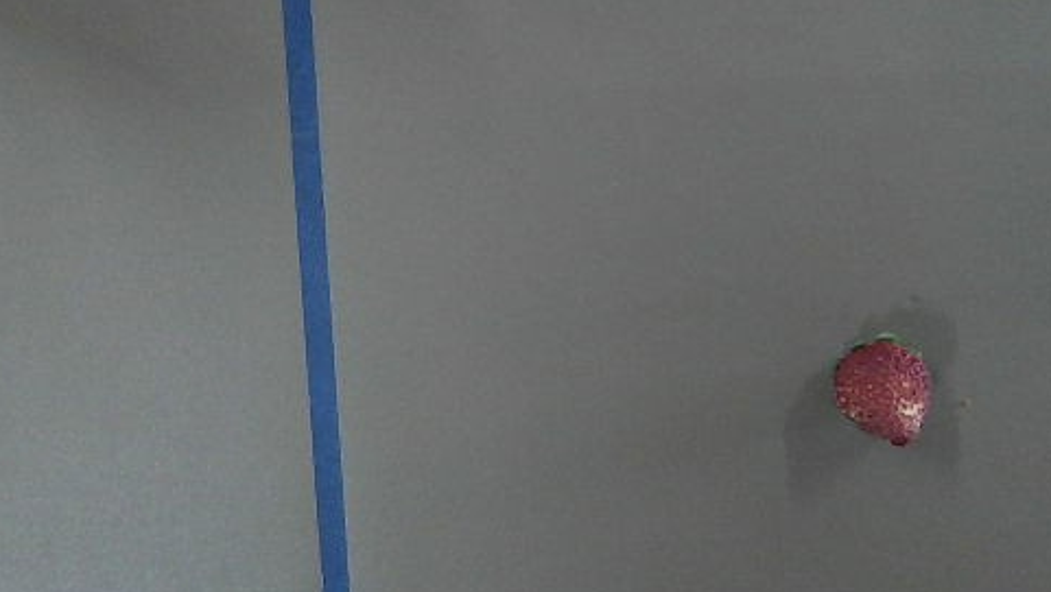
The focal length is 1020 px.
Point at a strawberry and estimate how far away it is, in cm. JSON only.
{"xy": [881, 374], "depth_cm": 32.6}
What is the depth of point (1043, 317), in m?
0.348
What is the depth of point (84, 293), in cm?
35.4
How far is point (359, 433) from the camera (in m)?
0.358
